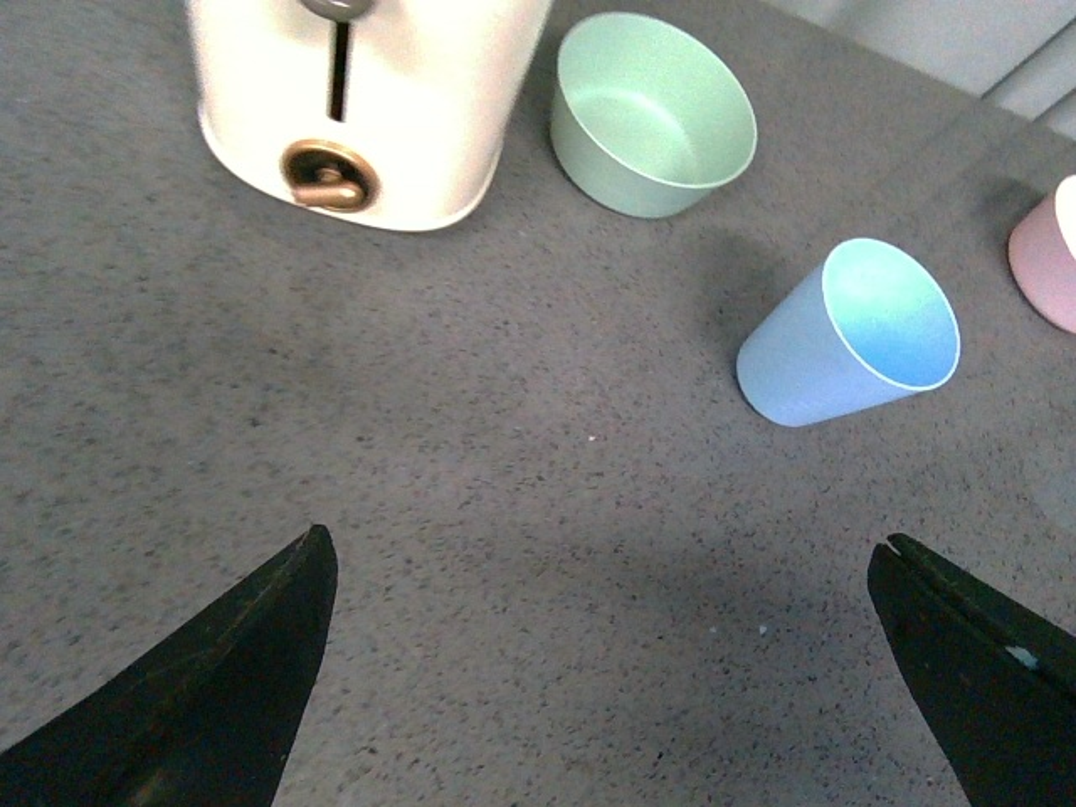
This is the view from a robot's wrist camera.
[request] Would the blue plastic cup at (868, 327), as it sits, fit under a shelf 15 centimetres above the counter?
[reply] yep
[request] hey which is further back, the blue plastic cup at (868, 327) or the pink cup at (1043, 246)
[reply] the pink cup
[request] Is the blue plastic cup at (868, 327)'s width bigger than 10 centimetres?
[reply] nope
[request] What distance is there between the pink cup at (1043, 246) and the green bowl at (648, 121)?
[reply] 29.5 centimetres
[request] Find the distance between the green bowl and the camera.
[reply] 41.8 centimetres
